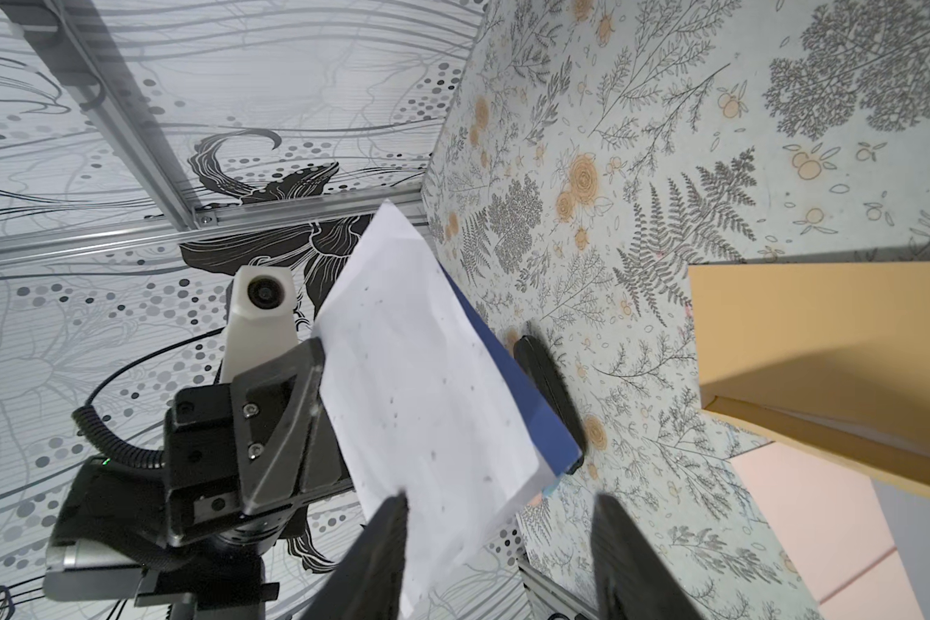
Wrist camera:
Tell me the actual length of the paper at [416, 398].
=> 4.8 inches
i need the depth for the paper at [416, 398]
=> 6.0 inches
